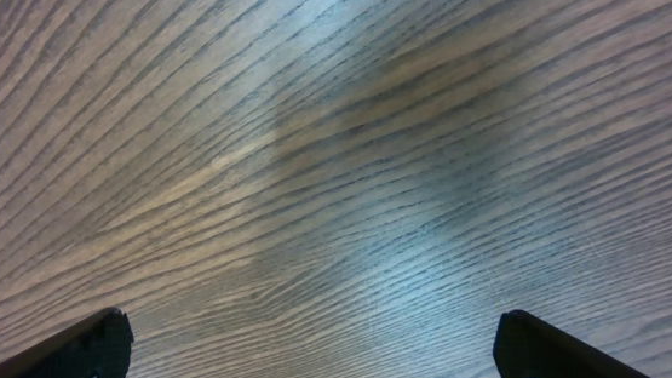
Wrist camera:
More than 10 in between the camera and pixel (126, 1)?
no
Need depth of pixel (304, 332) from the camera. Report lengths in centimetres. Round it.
approx. 22 cm
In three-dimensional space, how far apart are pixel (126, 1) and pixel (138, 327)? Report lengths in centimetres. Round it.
approx. 19 cm
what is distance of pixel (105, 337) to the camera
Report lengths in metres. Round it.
approx. 0.08 m
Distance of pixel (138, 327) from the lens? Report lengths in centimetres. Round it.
approx. 24 cm
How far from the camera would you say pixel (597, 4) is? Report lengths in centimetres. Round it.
approx. 14 cm
